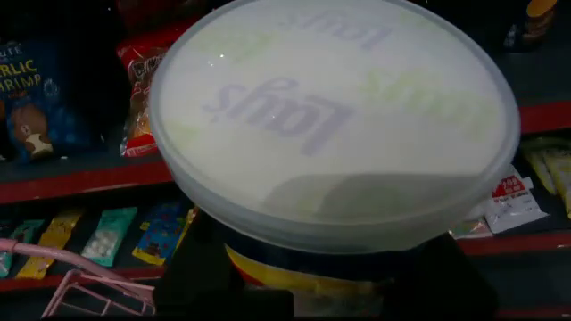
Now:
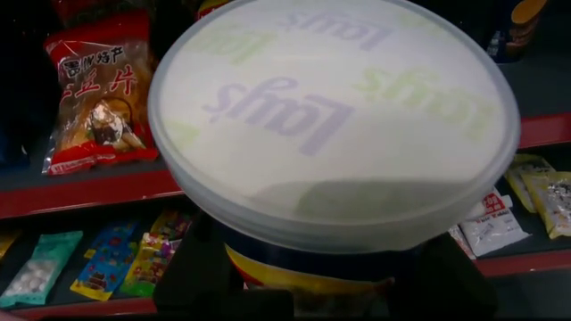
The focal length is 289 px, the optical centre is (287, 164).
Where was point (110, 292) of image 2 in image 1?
[164, 258]
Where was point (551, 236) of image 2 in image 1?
[570, 216]
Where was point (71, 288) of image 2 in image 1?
[133, 253]
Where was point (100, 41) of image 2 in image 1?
[161, 45]
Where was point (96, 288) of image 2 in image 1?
[153, 254]
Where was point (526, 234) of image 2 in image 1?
[545, 214]
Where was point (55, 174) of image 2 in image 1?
[130, 156]
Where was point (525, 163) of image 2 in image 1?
[550, 146]
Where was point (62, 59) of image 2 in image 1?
[131, 61]
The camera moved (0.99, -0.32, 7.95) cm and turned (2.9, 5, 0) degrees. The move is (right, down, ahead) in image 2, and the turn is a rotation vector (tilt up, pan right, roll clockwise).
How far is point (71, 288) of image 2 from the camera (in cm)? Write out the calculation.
Same point in image 1: (133, 253)
Lens distortion: small
With the camera's turn undone = (133, 253) rotated by (-2.9, -5, 0) degrees = (96, 275)
Parallax in x = 96 - 71 = 25 px
Pixels from centre = 96 - 287 = -191 px
Depth = (focal length × move right - pixels from centre × move ahead) / parallax = (289 × 0.99 - (-191) × 7.95) / 25 = (286.11 - (-1518.45)) / 25 = 1804.56 / 25 = 72.2 cm
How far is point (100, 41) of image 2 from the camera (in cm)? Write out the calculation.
Same point in image 1: (161, 45)
Lens distortion: small
With the camera's turn undone = (161, 45) rotated by (-2.9, -5, 0) degrees = (133, 57)
Parallax in x = 133 - 100 = 33 px
Pixels from centre = 133 - 287 = -154 px
Depth = (focal length × move right - pixels from centre × move ahead) / parallax = (289 × 0.99 - (-154) × 7.95) / 33 = (286.11 - (-1224.3)) / 33 = 1510.41 / 33 = 45.8 cm
